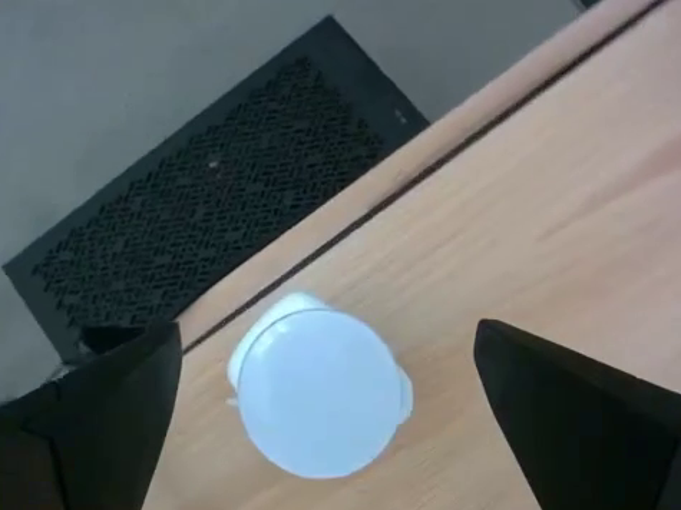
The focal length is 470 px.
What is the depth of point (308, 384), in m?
0.12
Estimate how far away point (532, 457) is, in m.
0.09
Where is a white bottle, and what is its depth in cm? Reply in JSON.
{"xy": [316, 387], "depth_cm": 12.0}
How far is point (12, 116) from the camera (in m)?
1.26
